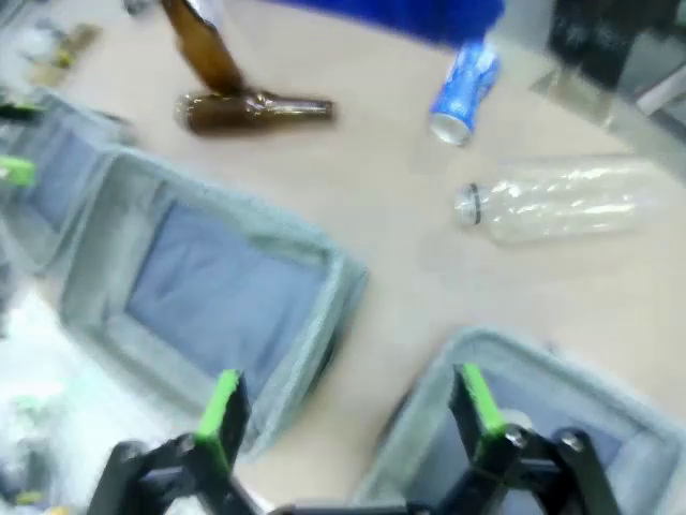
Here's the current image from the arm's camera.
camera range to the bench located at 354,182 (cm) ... 42.6
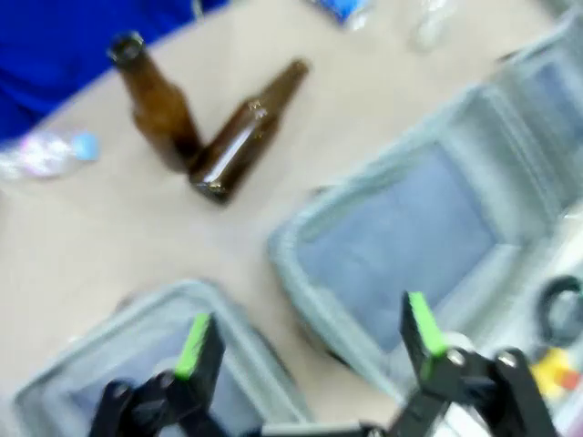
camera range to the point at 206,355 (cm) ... 11.6
